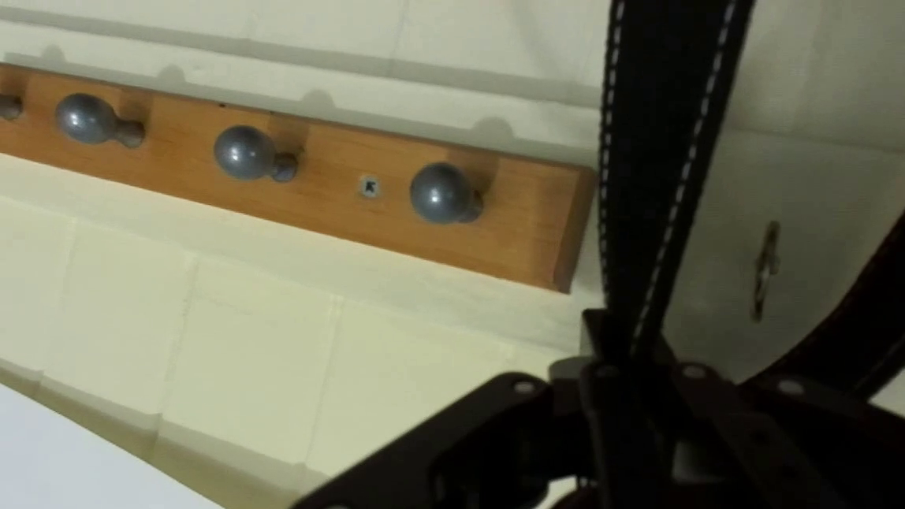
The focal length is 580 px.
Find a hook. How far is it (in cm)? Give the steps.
Position in the image: (765, 272)
Edge pixels: (755, 321), (775, 221)
Size in pixels = sqrt((775 - 755)^2 + (321 - 221)^2) = 102 px
Actual size: about 3.2 cm
Depth = focal length * actual size / size in pixels = 580 * 3.2 / 102 = 18.2 cm
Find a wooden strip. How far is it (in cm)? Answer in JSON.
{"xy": [339, 182], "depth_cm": 22.3}
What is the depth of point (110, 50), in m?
0.290
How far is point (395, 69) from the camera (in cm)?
26.1
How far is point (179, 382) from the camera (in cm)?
27.9
